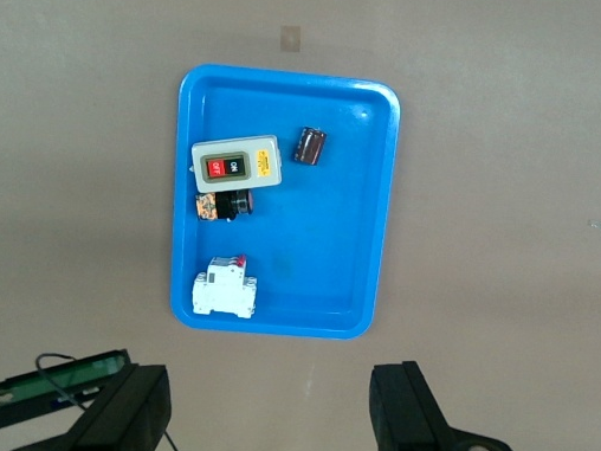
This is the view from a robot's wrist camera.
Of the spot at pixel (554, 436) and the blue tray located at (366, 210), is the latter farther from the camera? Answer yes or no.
no

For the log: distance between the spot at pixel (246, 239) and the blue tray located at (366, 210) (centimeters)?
16.1 centimeters

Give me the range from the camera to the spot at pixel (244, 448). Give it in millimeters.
680 millimeters

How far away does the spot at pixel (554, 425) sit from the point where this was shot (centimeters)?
68.8 centimeters

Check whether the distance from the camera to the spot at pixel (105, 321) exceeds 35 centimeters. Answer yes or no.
yes

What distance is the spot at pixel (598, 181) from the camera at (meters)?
0.601 meters

